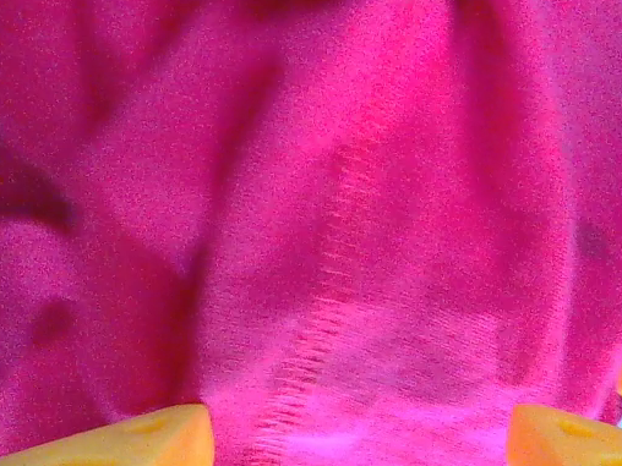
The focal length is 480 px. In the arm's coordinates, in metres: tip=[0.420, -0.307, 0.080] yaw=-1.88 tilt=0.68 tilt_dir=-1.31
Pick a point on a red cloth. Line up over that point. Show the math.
Red cloth: at (359, 204)
Going straight down, the gripper lands at: (322, 406)
Gap right in the image ≈ 0.007 m
Gap up in the image ≈ 0.043 m
Image right, in the arm's axes = (cos(yaw), sin(yaw)) = (cos(-1.88), sin(-1.88)) = (-0.304, -0.953)
Image up, in the arm's axes = (-sin(yaw), cos(yaw)) = (0.953, -0.304)
Move = gap right * image right + gap up * image up = 0.007 * (-0.304, -0.953) + 0.043 * (0.953, -0.304) = (0.039, -0.020) m
Goal = tip + move = (0.420, -0.307) + (0.039, -0.020) = (0.459, -0.327) m
Distance to move = sqrt(0.039^2 + (-0.020)^2) = 0.044 m
Already lined up (within 0.02 m)? 0.044 >= 0.02, so no
